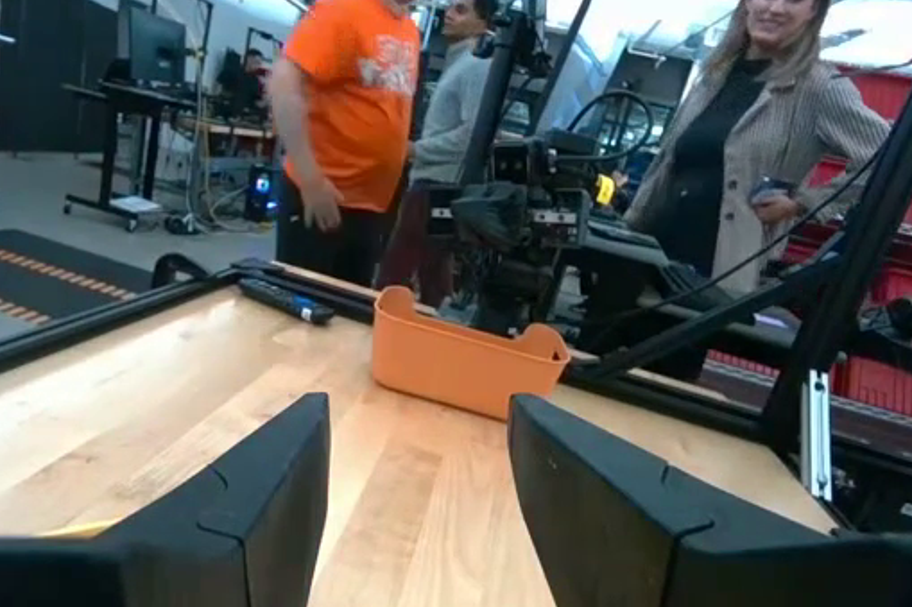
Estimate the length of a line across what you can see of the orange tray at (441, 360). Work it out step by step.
Actual span ≈ 19.4 cm
Edges: (373, 332), (557, 382)
Apparent span = √((557 - 373)² + (382 - 332)²) = 191 px
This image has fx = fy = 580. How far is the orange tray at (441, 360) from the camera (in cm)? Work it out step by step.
Depth = focal length × actual span / apparent span = 580 × 19.4 / 191 = 58.9 cm
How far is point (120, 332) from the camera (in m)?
0.605
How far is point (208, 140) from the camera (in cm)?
437.3
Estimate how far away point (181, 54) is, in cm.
398.8
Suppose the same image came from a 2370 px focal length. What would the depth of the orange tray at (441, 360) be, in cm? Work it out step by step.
Depth = focal length × actual span / apparent span = 2370 × 19.4 / 191 = 240.7 cm
